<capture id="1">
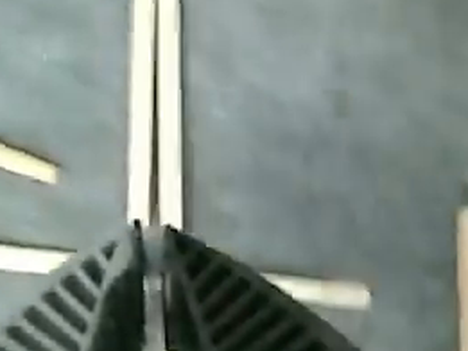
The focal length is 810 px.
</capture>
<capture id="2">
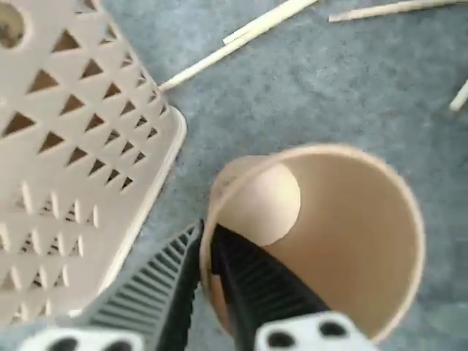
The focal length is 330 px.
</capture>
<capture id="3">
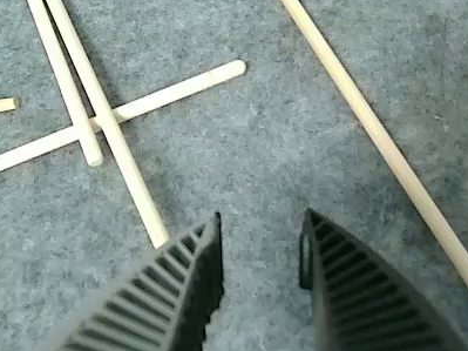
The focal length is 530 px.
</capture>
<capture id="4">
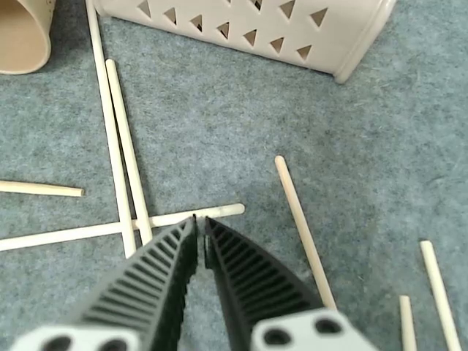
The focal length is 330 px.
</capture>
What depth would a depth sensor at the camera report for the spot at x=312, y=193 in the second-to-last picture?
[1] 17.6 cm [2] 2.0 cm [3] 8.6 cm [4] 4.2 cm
[1] 17.6 cm
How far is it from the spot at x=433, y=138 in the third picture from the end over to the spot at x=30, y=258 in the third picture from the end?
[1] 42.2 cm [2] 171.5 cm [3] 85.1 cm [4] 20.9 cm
[4] 20.9 cm
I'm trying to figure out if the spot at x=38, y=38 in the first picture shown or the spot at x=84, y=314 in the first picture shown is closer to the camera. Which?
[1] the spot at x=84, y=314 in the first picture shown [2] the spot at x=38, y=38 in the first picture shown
[1] the spot at x=84, y=314 in the first picture shown
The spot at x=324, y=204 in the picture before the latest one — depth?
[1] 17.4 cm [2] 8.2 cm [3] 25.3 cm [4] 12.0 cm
[1] 17.4 cm
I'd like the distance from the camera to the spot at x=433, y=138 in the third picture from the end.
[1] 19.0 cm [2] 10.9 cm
[1] 19.0 cm
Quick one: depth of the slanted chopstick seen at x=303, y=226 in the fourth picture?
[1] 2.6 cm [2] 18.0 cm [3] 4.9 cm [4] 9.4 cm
[2] 18.0 cm
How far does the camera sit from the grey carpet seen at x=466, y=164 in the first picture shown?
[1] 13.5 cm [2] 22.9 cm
[2] 22.9 cm
